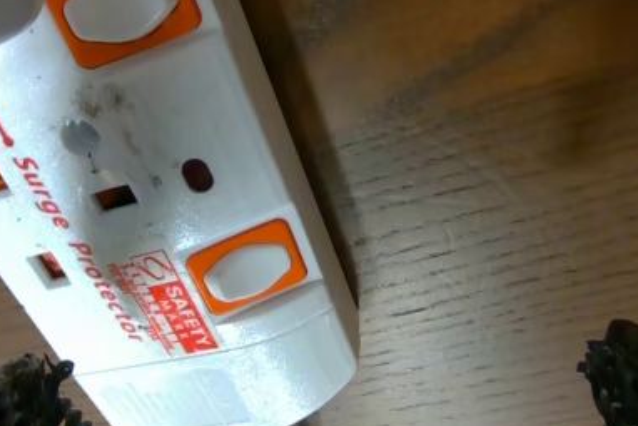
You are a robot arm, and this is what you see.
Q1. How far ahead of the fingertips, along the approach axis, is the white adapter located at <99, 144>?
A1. 1.8 cm

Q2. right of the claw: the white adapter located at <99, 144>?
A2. Nope

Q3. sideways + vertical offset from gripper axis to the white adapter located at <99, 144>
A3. 3.6 cm left; 3.8 cm up

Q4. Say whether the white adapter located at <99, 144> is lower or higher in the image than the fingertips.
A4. Higher

